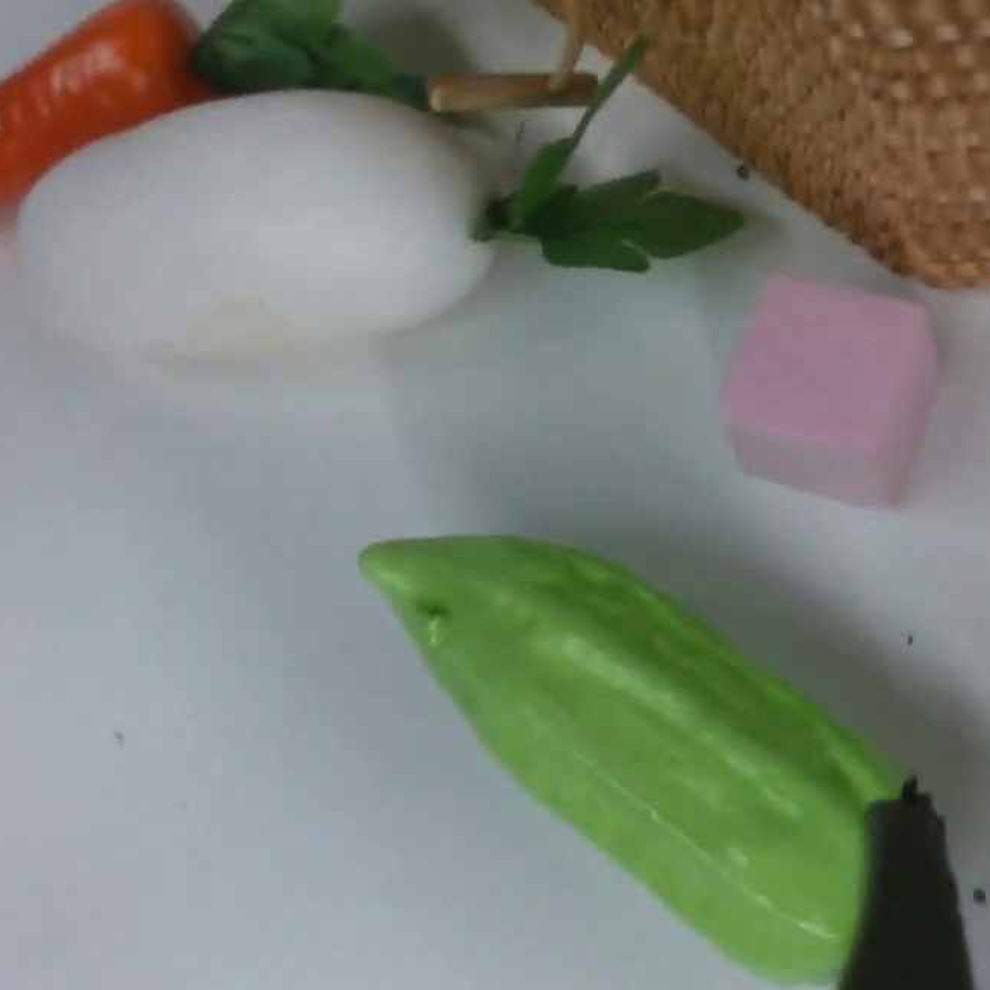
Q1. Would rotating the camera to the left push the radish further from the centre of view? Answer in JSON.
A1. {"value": "no"}

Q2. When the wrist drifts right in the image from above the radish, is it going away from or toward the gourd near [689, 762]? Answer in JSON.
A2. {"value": "toward"}

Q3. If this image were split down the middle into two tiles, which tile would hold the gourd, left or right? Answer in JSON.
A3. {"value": "right"}

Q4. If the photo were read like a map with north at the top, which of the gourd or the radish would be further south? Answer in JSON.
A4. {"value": "the gourd"}

